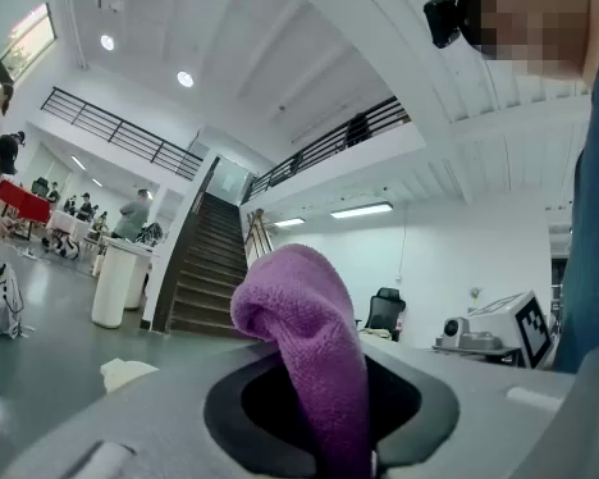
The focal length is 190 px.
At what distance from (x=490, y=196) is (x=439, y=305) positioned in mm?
1642

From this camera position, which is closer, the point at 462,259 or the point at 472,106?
the point at 472,106

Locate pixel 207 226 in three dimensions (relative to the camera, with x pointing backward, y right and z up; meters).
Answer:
(-4.222, -2.043, 0.296)

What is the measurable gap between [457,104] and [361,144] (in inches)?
49.96

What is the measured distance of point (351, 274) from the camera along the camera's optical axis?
3321 millimetres

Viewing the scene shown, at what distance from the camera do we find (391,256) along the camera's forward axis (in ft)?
9.240

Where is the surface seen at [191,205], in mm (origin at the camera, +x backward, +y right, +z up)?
(-1993, -1169, 360)

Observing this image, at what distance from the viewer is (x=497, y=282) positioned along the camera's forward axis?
4.825ft

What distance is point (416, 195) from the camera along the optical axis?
261.6 cm

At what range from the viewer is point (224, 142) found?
21.133 ft

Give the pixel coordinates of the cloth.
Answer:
(315, 365)

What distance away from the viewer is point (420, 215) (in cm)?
261.9

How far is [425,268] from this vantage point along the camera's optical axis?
90.71 inches

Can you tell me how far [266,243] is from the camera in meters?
3.739

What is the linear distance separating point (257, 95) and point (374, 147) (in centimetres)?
555.7

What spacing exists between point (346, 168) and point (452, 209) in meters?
1.649

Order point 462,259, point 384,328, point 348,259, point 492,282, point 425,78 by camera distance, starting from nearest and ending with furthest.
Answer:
point 425,78
point 492,282
point 462,259
point 384,328
point 348,259
